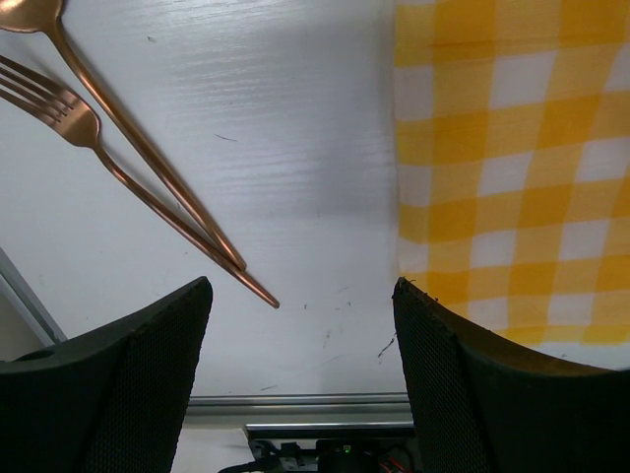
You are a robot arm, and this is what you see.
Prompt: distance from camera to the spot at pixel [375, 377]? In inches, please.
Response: 13.1 inches

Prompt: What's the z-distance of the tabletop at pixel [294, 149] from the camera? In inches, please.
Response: 8.3 inches

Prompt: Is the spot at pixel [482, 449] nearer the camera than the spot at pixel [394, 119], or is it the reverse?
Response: The spot at pixel [482, 449]

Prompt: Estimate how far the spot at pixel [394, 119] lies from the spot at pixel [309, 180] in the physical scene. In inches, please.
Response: 2.2 inches

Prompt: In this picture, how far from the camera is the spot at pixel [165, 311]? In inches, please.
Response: 4.2 inches

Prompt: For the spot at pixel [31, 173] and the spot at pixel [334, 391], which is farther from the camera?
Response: The spot at pixel [334, 391]

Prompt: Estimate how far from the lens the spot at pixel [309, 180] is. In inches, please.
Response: 8.7 inches

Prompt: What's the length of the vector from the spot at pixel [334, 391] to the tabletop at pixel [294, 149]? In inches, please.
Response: 9.1 inches

